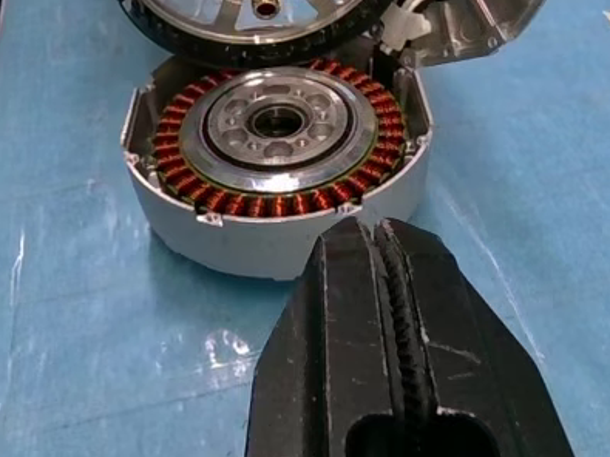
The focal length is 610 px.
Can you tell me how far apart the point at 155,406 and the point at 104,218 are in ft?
0.226

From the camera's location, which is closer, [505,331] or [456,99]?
[505,331]

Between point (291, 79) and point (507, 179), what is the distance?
0.269 ft

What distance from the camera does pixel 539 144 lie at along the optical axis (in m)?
0.222

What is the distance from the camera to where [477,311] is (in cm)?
7.5

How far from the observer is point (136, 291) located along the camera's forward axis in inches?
7.33

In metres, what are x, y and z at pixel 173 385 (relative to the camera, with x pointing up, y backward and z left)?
(-0.042, -0.168, 0.035)

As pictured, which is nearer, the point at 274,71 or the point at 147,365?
the point at 147,365

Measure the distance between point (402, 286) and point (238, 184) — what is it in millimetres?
99

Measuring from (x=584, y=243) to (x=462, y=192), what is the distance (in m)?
0.041

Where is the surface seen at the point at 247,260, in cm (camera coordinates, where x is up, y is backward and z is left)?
(-0.9, -16.9, 1.6)

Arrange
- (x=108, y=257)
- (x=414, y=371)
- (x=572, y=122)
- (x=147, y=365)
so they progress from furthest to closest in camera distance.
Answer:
(x=572, y=122) > (x=108, y=257) > (x=147, y=365) > (x=414, y=371)

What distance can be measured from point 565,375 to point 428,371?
0.120m

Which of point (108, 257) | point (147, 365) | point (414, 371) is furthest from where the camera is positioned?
point (108, 257)

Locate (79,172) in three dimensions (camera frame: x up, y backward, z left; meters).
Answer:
(0.020, -0.216, 0.080)

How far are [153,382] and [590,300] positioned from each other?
0.127 metres

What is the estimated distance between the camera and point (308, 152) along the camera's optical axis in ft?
0.585

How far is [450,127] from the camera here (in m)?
0.228

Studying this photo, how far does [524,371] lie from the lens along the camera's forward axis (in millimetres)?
68

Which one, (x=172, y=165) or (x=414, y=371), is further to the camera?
(x=172, y=165)

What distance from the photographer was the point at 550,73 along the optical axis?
24.7 centimetres

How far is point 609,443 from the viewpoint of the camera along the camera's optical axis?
0.158 metres

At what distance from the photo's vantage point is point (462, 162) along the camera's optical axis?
217 mm
